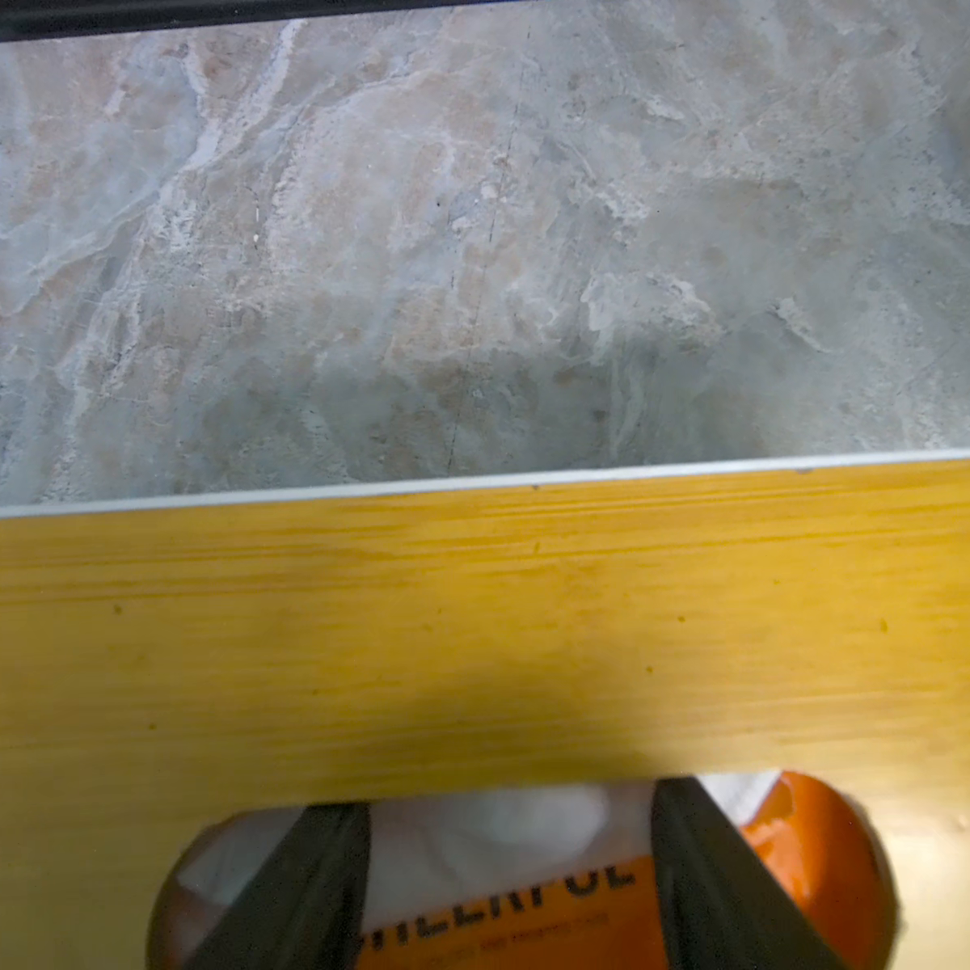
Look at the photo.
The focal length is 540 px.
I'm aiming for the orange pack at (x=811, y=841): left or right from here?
right
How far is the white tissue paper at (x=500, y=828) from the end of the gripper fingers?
7 mm
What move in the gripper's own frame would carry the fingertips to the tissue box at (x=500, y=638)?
2 mm left / 29 mm up / 6 mm forward
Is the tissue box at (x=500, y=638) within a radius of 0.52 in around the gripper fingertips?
no
